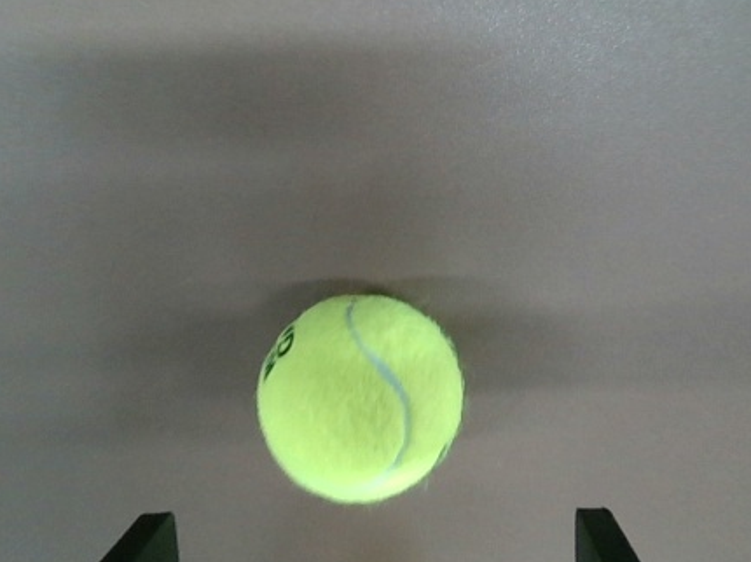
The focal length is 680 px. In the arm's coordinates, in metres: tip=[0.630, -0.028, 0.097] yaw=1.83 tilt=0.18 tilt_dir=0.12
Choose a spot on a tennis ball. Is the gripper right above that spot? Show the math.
Tennis ball: at (360, 383)
Spot straight below the gripper: (386, 442)
Gap right in the image ≈ -0.008 m
Gap up in the image ≈ 0.017 m
Image right, in the arm's axes = (cos(yaw), sin(yaw)) = (cos(1.83), sin(1.83)) = (-0.256, 0.967)
Image up, in the arm's axes = (-sin(yaw), cos(yaw)) = (-0.967, -0.256)
Move = gap right × image right + gap up × image up = -0.008 × (-0.256, 0.967) + 0.017 × (-0.967, -0.256) = (-0.014, -0.012) m
New position = tip + move = (0.630, -0.028) + (-0.014, -0.012) = (0.616, -0.040) m
Length of the move = √((-0.014)² + (-0.012)²) = 0.018 m
Lined up (within 0.02 m)? 0.018 < 0.02, so yes
